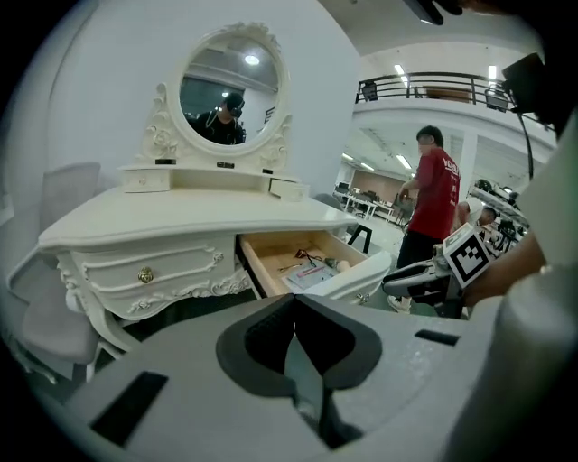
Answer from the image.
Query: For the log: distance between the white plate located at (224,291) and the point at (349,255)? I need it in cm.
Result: white plate not visible
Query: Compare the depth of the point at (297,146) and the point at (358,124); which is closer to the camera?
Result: point at (297,146)
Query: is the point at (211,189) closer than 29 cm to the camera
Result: no
